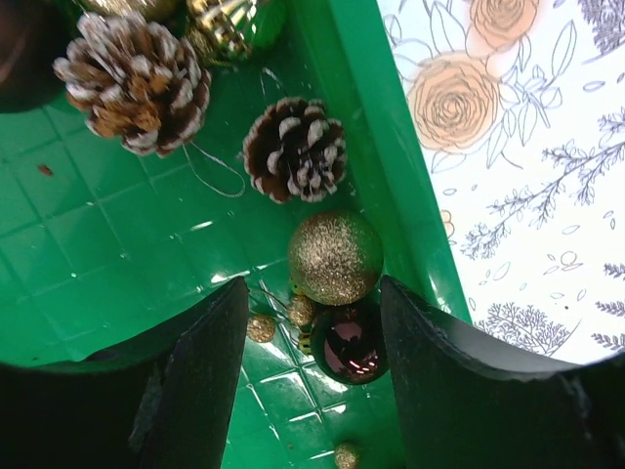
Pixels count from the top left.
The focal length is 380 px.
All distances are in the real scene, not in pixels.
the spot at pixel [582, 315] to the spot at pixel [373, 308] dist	11.5 centimetres.
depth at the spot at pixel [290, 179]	13.2 centimetres.
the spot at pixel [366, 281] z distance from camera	14.3 centimetres.
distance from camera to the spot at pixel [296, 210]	16.7 centimetres.
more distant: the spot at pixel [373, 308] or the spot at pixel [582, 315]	The spot at pixel [582, 315].
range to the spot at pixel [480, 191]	17.0 centimetres.
